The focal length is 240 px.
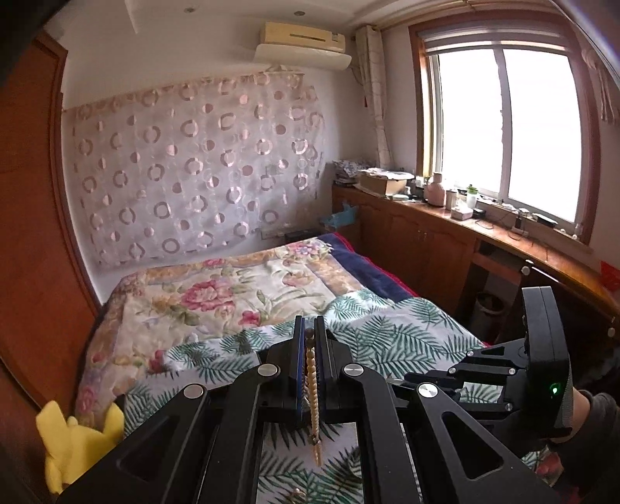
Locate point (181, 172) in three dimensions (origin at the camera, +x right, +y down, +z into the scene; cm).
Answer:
(-103.7, -73.4, 161.8)

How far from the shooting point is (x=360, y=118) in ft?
6.845

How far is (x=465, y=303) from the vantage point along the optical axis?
135.2cm

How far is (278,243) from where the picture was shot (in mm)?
2270

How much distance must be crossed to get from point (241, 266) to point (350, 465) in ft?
3.959

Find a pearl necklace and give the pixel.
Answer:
[312,388]

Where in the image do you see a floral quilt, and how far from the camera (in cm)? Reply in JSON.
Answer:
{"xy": [217, 295], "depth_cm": 106.2}

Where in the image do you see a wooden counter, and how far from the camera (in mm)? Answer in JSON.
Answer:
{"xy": [465, 233], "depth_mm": 1158}

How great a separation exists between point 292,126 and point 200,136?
0.800 m

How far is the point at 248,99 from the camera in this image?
1.598 m

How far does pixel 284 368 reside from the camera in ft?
0.259

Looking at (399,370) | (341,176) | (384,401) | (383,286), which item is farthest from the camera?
(341,176)

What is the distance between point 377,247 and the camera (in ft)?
6.320

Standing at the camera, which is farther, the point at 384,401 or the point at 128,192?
the point at 128,192

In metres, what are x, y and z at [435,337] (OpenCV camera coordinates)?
(0.255, 0.150, 0.420)

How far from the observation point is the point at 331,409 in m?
0.066

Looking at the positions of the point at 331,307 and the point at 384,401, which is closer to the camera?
the point at 384,401

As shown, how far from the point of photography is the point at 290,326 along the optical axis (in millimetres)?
860

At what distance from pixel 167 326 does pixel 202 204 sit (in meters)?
1.269

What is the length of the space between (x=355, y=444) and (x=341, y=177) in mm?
2246
